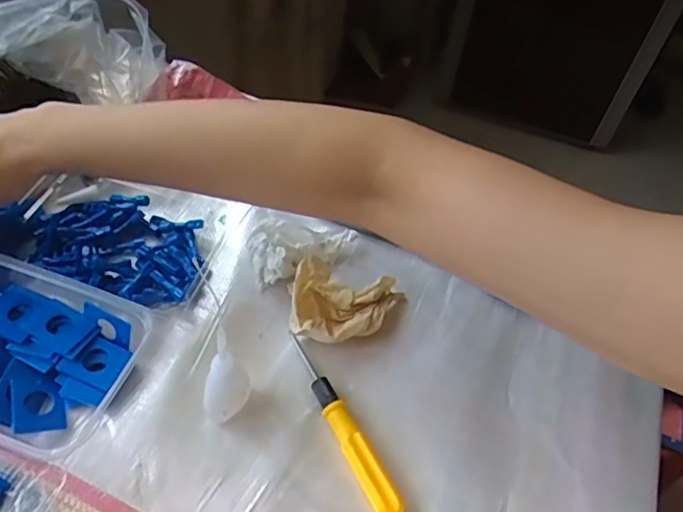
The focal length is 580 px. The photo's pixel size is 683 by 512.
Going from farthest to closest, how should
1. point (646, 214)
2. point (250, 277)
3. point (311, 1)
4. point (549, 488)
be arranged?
point (311, 1) → point (250, 277) → point (549, 488) → point (646, 214)

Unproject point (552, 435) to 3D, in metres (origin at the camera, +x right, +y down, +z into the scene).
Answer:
(0.149, 0.127, 0.415)

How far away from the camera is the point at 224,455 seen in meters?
0.389

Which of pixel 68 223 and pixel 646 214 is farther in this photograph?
pixel 68 223

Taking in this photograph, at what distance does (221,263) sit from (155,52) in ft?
0.794

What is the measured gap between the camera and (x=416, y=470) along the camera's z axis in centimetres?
39.5

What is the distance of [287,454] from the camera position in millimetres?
391

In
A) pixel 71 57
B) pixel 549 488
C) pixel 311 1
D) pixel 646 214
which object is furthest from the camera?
pixel 311 1

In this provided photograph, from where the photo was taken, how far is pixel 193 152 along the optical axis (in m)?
0.360

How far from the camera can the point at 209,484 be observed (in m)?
0.377

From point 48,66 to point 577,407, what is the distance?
0.563 m

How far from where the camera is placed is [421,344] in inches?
18.04

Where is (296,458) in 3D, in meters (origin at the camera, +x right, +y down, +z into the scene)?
(-0.030, 0.134, 0.389)

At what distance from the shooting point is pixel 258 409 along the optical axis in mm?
412

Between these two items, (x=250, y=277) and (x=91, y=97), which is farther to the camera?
(x=91, y=97)

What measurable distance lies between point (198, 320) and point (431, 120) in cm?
183.0

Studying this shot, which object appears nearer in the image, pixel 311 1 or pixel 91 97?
pixel 91 97

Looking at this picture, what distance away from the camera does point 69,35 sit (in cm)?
53.5

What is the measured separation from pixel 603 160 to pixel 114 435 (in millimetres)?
2154

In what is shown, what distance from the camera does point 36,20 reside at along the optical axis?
50.1 cm

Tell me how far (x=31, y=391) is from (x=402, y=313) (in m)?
0.275

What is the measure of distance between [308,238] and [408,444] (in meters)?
0.182

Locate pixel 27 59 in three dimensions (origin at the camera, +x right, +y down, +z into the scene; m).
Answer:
(-0.307, -0.192, 0.549)
